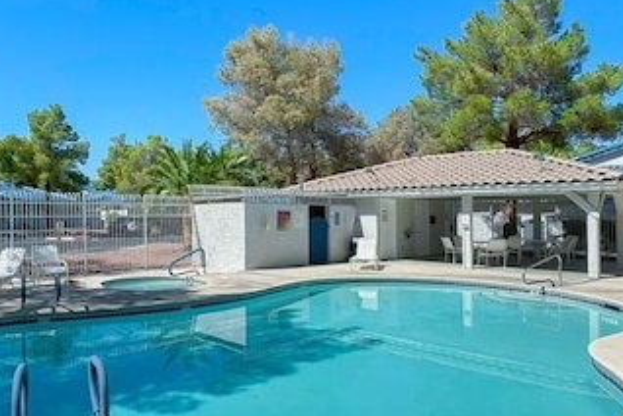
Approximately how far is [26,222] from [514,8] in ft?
75.1

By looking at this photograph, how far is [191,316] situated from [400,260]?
36.9ft

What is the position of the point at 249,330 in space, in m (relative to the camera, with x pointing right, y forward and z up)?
(-1.36, 11.04, -2.53)

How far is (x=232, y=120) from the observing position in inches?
1199

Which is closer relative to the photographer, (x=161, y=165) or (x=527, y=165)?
(x=527, y=165)

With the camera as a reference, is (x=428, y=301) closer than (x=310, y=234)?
Yes

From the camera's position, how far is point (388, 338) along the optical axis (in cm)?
1057

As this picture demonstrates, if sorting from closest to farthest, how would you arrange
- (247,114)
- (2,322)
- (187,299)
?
(2,322) → (187,299) → (247,114)

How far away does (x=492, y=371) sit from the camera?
8.67 metres

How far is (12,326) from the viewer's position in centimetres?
948

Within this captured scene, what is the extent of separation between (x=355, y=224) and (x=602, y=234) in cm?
1037

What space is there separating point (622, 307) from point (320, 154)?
70.0ft

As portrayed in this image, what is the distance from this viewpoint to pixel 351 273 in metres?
16.6

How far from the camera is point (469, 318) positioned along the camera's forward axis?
40.1 ft

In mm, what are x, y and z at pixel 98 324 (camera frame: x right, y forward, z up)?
(-4371, 10407, -2371)

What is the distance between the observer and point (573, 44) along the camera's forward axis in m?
25.2

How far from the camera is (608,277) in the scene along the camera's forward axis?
641 inches

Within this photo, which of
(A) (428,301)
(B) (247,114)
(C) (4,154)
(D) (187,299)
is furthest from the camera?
(C) (4,154)

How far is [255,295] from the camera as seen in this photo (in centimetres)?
1349

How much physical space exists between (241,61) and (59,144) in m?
19.6

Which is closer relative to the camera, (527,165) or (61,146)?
(527,165)

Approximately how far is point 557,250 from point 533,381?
14.4 meters

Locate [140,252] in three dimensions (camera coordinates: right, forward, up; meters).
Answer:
(-5.91, 17.56, -1.49)
